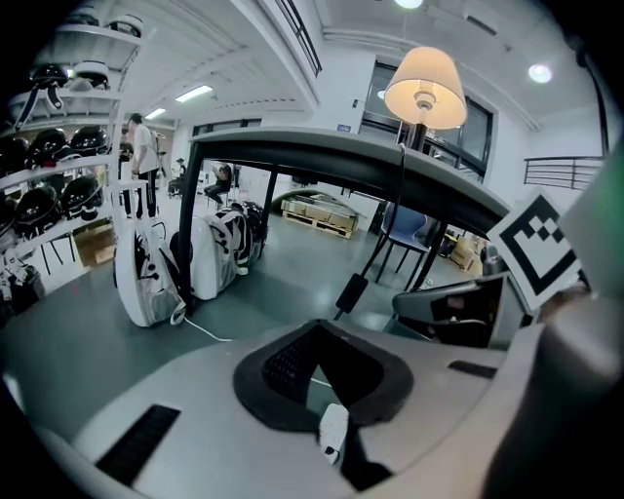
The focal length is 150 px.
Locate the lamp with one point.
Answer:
(424, 88)

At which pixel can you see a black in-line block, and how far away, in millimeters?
(351, 292), 212 millimeters

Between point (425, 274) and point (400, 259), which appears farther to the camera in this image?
point (400, 259)

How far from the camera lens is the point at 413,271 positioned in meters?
1.138

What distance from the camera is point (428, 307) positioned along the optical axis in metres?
0.110

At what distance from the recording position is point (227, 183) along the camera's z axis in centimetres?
298.9

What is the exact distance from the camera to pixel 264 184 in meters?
3.029

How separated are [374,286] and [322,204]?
152.8 centimetres

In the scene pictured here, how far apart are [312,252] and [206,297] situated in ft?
3.259

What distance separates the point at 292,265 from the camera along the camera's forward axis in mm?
1145

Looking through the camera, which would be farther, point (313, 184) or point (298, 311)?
point (313, 184)

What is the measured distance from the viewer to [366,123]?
2623 mm

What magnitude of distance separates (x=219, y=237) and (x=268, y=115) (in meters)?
3.933

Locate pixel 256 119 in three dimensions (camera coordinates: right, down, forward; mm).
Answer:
(-1588, -3578, 3148)

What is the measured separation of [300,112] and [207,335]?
4076mm

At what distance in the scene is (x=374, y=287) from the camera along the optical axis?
1139mm

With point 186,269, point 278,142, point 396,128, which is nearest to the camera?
point 278,142

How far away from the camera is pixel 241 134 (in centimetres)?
24.7

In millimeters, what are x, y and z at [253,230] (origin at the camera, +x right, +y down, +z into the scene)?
(-403, -120, 924)
